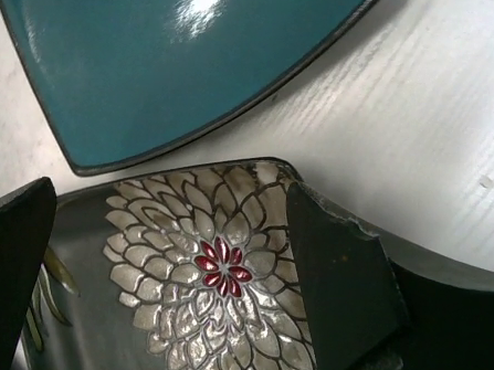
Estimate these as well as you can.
- right or left: gripper position relative to the black floral plate at (210, 304) in the photo?
- left
- what move in the camera's directions, left/right, up/down and forward/back, gets the teal plate at (177, 6) to where the black floral plate at (210, 304) is?
- right: 16 millimetres; down: 139 millimetres; forward: 12 millimetres
